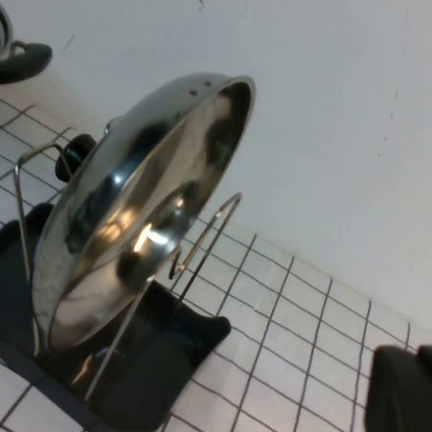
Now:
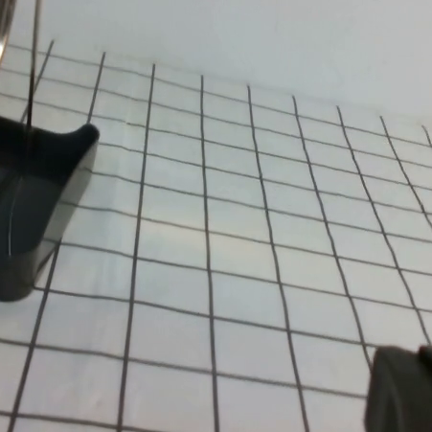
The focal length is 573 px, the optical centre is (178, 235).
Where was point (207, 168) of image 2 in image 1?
[310, 376]
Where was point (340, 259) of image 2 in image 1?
out of view
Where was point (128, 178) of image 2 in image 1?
[241, 366]
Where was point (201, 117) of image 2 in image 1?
[319, 321]
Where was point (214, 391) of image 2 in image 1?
out of view
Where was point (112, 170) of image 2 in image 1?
[230, 354]
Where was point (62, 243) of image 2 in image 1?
[173, 415]
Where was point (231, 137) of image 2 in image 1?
[340, 350]
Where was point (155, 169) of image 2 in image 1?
[265, 363]
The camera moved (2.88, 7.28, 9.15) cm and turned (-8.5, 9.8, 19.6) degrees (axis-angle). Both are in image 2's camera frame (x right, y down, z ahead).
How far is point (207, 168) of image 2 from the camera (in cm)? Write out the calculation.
Match in image 1: (310, 376)
Lens distortion: small
Without the rotation = (310, 376) rotated by (8.5, -9.8, -19.6) degrees = (233, 254)
Disparity in y = 254 - 168 = 86 px
Pixels from centre = 254 - 235 = 19 px
Depth = (focal length * move down - pixels from centre * move ahead) / disparity = (573 * 7.28 - 19 * 9.15) / 86 = (4171.44 - 173.85) / 86 = 3997.59 / 86 = 46.5 cm
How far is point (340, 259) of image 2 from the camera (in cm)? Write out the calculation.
Match in image 1: out of view, so can't triangulate
Estimated depth ~ 42.3 cm
